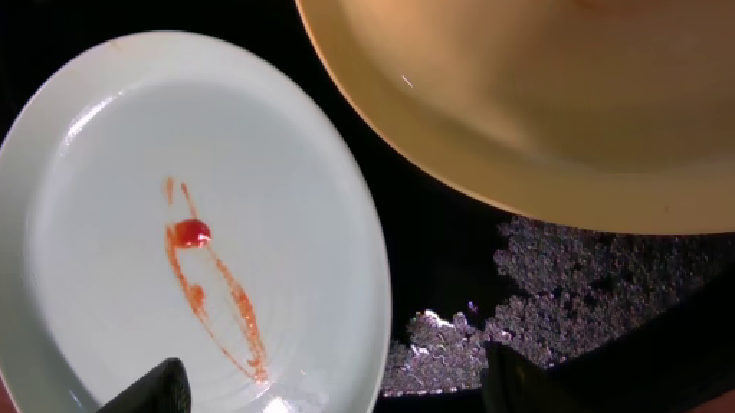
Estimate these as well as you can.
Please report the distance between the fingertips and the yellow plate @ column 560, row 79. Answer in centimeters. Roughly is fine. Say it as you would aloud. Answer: ten centimetres
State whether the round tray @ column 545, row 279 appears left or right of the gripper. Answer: right
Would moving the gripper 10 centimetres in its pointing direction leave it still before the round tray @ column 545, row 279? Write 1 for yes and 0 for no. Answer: 0
